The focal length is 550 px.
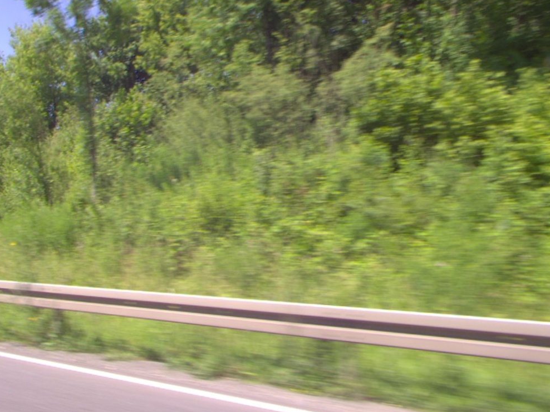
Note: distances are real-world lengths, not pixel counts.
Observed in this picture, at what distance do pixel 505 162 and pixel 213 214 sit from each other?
6150 mm

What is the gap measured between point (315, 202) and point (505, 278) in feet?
14.5

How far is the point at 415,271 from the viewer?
8.21 meters

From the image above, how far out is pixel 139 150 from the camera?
2042 centimetres

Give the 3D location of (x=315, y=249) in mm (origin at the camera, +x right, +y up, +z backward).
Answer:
(785, -850, -11235)

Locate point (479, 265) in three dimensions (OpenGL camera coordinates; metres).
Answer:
(2.70, -0.77, -7.76)

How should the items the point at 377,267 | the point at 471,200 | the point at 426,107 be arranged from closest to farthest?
1. the point at 377,267
2. the point at 471,200
3. the point at 426,107

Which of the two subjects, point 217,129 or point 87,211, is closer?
point 87,211

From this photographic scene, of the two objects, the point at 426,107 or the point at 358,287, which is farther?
the point at 426,107

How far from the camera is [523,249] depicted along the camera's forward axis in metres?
9.07

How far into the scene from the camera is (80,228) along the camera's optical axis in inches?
543

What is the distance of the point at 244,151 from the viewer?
59.8 feet

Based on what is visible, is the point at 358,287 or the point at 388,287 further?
the point at 358,287

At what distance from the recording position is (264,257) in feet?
35.7

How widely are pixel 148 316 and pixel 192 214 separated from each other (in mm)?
6172

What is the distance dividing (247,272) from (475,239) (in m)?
3.56

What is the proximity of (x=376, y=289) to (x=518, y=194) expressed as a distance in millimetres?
4684

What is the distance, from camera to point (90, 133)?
15.5 m

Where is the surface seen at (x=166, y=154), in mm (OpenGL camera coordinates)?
(-3859, 1773, -19068)

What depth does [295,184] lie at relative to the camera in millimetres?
12985

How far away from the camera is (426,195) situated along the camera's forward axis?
12274mm

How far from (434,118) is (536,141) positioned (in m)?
2.58

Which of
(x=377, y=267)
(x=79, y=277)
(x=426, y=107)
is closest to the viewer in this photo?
(x=377, y=267)
